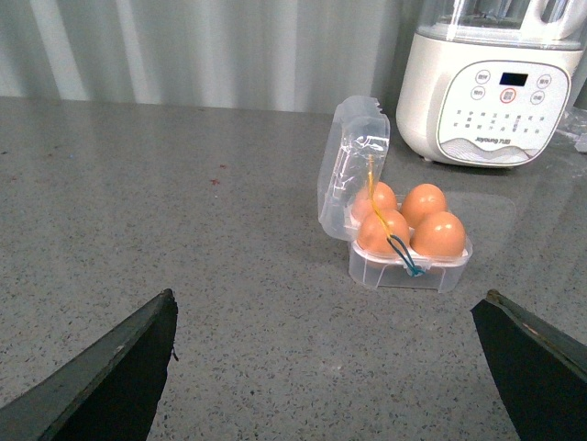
From the look of it, the spot at pixel <176, 107> is 76.2 cm from the camera.
The range from the camera to the spot at pixel <483, 224> is 41.5 cm.
Of the two, the spot at pixel <526, 197> and the spot at pixel <75, 72>, the one nearest the camera is the spot at pixel <526, 197>.
The Euclidean distance from the spot at pixel <176, 107> to the spot at pixel <54, 79> measures 24.9 cm.
